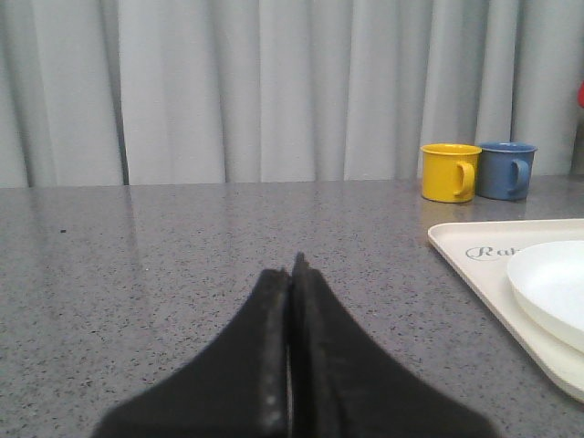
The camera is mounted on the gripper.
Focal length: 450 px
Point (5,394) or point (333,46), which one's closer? The nearer to the camera, of point (333,46) and point (5,394), is point (5,394).
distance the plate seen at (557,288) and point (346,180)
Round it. The Euclidean distance from the plate seen at (557,288) to point (346,180) measures 41 centimetres.
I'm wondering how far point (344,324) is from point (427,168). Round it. The segment joining point (427,168) and point (344,324) has a length of 55 centimetres.
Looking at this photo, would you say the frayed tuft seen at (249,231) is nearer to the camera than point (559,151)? This photo doesn't show any frayed tuft.
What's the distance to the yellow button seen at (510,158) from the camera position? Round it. This photo doesn't show any yellow button.
